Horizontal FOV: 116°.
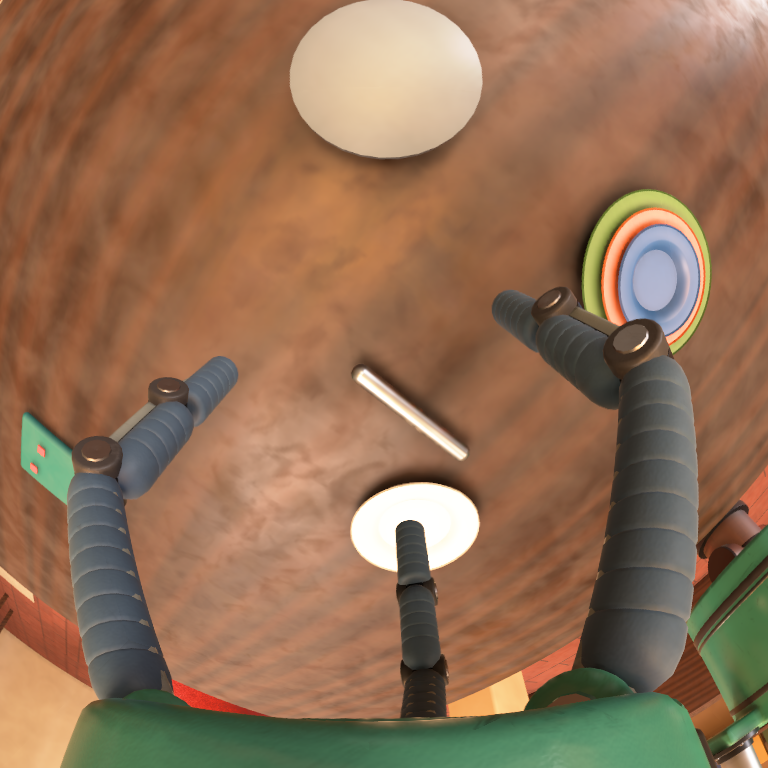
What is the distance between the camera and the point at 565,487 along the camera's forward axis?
10.94 inches

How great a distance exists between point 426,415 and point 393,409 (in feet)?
0.07

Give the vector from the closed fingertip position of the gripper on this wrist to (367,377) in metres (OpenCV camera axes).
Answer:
(-0.008, -0.017, 0.056)

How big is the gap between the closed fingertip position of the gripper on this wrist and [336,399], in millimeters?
80

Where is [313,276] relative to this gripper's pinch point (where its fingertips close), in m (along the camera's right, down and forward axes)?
(-0.039, -0.076, 0.044)

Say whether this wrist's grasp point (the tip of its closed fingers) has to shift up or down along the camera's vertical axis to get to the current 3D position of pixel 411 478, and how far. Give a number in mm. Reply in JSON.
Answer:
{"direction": "down", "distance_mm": 55}

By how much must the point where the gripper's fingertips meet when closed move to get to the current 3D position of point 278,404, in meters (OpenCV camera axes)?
(-0.067, 0.000, 0.076)

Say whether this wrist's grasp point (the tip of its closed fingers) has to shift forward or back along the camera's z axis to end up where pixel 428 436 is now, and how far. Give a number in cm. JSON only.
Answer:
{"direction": "forward", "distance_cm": 7.4}

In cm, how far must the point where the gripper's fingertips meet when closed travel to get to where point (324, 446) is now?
10.2

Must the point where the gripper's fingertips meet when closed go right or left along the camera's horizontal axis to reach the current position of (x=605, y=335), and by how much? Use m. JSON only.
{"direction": "right", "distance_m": 0.056}

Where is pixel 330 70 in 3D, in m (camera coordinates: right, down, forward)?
(-0.024, -0.143, 0.130)

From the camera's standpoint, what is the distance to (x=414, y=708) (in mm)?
91

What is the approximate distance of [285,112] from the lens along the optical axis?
17.0 cm

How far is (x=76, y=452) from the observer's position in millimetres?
74

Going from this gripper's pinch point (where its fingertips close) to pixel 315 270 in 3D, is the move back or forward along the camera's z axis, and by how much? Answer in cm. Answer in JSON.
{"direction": "forward", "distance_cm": 4.2}

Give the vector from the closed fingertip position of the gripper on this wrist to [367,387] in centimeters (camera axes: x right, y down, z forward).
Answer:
(-0.8, -1.2, 5.9)

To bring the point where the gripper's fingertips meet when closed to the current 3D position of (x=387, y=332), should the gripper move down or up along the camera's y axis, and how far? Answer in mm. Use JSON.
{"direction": "up", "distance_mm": 44}

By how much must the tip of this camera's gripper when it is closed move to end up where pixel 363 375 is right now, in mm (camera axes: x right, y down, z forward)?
(-10, -19, 56)

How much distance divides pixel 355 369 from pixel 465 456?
0.09 meters
